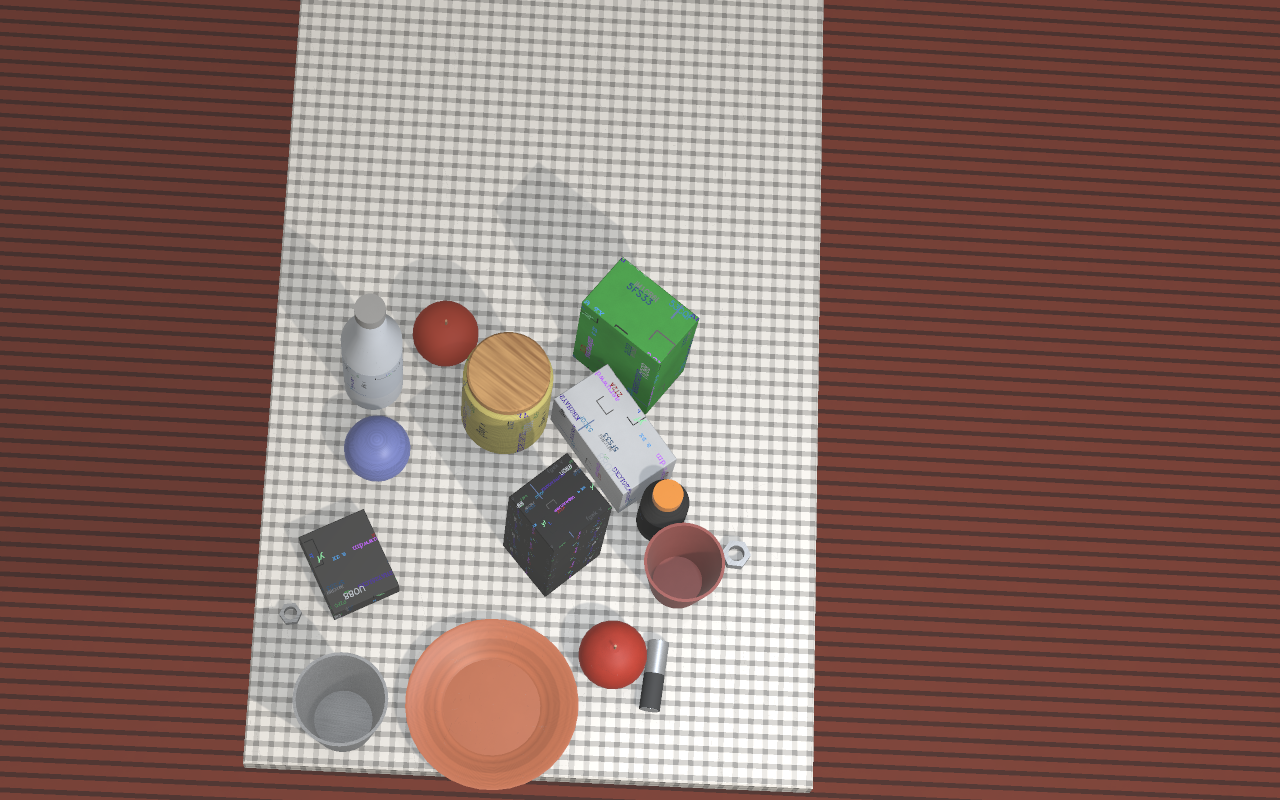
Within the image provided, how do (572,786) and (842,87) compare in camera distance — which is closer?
(572,786)

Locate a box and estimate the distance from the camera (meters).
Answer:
[556,524], 2.586 meters

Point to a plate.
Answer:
[491,704]

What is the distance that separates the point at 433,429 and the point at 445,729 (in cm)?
31.0

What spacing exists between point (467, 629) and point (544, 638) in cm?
7.7

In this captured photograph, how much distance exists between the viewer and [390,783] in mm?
3380

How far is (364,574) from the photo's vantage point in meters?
2.721

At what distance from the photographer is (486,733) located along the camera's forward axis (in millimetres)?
2709

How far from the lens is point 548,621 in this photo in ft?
9.027

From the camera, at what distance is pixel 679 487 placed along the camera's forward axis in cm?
269.5

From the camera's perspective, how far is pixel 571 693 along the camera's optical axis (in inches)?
106.75

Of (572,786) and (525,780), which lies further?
(572,786)

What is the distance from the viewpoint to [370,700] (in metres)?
2.692

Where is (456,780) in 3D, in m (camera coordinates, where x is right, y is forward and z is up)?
(-0.179, 2.676, -0.371)

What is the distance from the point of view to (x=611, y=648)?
2.684 meters

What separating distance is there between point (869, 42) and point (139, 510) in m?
1.162

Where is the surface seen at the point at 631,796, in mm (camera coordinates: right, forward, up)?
(-11, 3398, -491)

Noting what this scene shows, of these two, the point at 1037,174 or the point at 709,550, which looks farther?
the point at 1037,174

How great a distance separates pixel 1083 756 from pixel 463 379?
116.1cm
